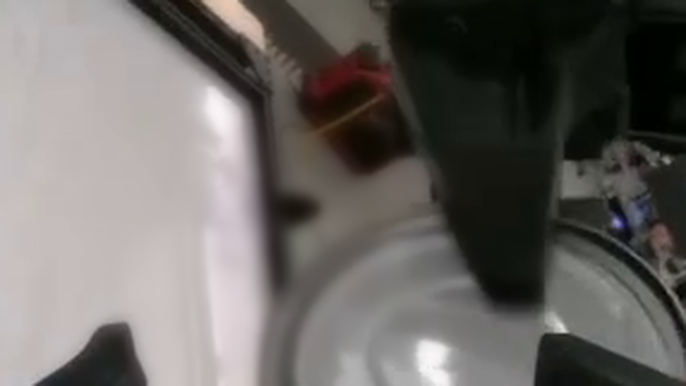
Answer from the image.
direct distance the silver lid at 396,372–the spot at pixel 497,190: 55 mm
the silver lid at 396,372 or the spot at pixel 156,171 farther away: The spot at pixel 156,171
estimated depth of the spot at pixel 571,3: 193 mm
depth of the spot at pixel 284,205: 830 mm
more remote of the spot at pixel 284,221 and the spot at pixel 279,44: The spot at pixel 279,44
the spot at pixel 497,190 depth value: 189 mm
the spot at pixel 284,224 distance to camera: 823 mm
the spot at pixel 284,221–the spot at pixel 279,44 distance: 2710 mm
